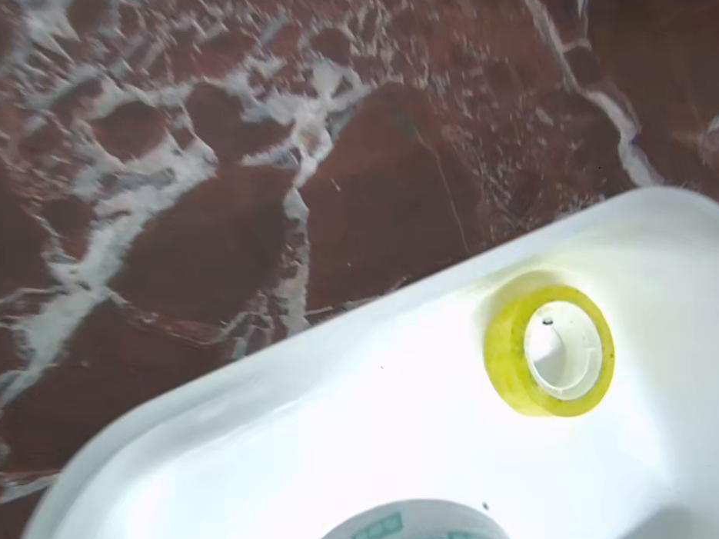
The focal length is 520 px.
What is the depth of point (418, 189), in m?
0.216
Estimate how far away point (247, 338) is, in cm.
19.3
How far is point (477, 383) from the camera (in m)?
0.209
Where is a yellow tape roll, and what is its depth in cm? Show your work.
Location: (550, 346)
Endpoints: (484, 351), (614, 351)
Apparent size = 614 - 484 = 130 px
Physical size ≈ 5.2 cm
Distance = focal length × physical size / apparent size = 520 × 5.2 / 130 = 20.8 cm
